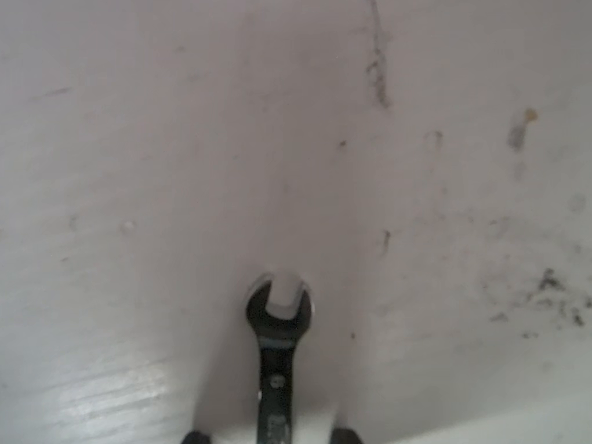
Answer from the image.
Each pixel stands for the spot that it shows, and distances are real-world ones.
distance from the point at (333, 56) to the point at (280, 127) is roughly 0.6 inches
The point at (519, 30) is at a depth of 3.1 inches.
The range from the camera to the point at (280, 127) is 3.0 inches.
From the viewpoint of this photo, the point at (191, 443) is 3.4 inches away.
